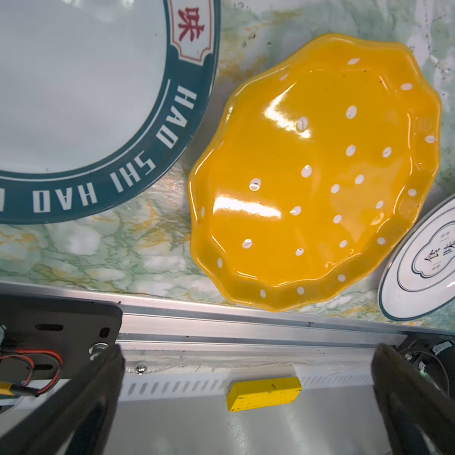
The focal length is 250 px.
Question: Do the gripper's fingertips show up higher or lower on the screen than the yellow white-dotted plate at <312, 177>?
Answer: lower

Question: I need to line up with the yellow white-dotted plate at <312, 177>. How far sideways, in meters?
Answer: 0.053 m to the right

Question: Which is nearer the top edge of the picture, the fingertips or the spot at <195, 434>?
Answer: the fingertips

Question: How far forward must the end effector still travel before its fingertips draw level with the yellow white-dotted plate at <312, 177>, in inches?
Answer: 4.8 in

